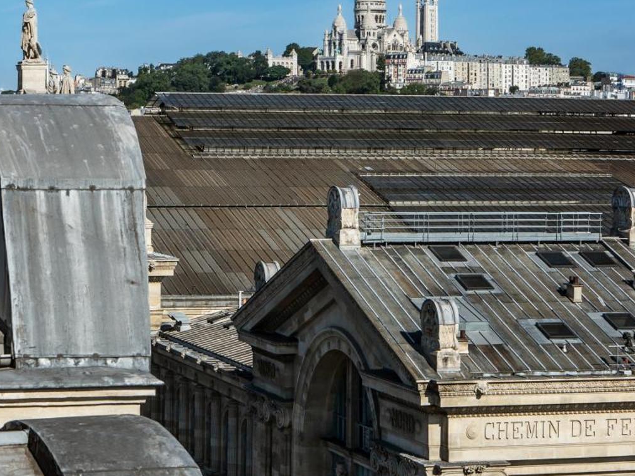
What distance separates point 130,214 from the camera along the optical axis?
26.2 m

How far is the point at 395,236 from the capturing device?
55.2 metres

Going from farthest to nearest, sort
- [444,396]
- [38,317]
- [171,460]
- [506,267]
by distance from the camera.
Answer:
[506,267] → [444,396] → [38,317] → [171,460]

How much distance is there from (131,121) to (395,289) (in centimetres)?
2588

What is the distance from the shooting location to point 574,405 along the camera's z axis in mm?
47823

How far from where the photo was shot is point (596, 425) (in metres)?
48.3

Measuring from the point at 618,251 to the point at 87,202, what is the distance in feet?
108

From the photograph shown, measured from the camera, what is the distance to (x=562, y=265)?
181 feet

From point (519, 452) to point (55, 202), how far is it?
955 inches

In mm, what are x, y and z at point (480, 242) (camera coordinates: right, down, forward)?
(5186, 138, 56049)

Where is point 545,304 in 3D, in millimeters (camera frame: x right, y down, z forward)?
(6771, 1961, 52441)

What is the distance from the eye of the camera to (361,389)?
52992 mm

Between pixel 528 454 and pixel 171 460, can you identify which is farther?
pixel 528 454

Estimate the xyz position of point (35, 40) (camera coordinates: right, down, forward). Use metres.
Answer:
(-6.23, -4.36, 38.71)

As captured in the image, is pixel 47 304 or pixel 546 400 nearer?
pixel 47 304

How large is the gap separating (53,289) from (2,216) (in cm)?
146

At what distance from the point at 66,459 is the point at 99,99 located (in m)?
10.5

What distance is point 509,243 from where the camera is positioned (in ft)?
185

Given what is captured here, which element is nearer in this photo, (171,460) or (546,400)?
(171,460)

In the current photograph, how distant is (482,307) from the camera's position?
51.7m

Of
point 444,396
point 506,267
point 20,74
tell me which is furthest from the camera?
point 506,267

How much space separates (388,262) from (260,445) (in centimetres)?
908

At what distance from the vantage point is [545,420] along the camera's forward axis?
47.8m
